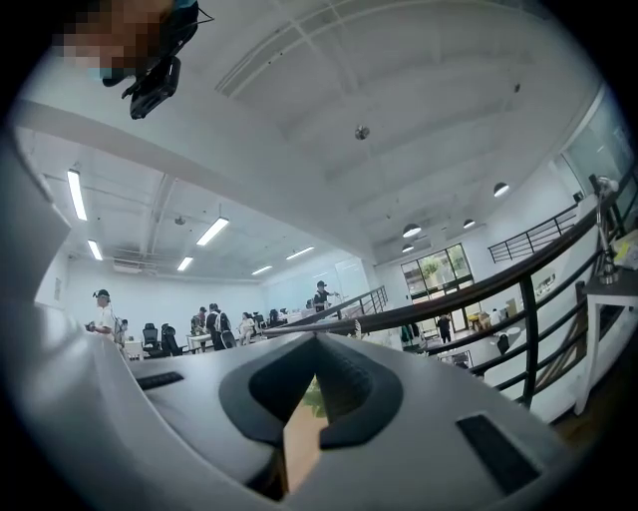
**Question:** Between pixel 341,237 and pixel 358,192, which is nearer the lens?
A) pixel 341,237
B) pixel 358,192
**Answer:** A)

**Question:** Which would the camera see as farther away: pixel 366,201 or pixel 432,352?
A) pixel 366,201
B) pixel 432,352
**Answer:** A)

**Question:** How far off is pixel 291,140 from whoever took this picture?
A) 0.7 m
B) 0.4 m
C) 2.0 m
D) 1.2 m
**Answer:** C)

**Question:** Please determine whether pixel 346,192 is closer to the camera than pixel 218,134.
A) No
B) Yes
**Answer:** A)

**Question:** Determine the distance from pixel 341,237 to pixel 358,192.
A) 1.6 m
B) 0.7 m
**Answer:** A)

